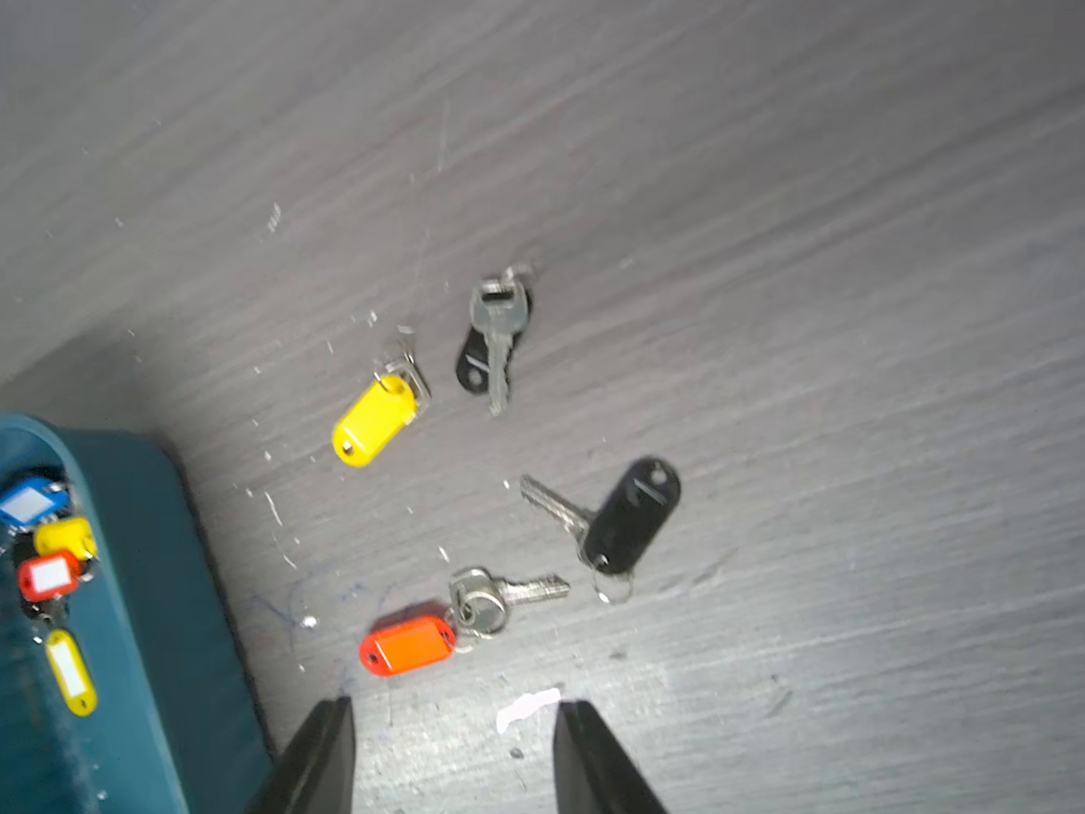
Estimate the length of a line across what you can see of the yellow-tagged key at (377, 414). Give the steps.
True size ≈ 5.5 cm
Edges: (336, 454), (419, 374)
Size in pixels = √((419 − 336)² + (454 − 374)²) = 115 px
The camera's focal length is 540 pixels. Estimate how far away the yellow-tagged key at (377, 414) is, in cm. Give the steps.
Depth = focal length × true size / size in pixels = 540 × 5.5 / 115 = 25.8 cm
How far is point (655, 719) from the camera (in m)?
0.223
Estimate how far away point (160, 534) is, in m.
0.259
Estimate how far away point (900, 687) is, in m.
0.196
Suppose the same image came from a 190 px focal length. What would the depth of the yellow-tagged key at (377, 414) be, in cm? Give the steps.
Depth = focal length × true size / size in pixels = 190 × 5.5 / 115 = 9.1 cm
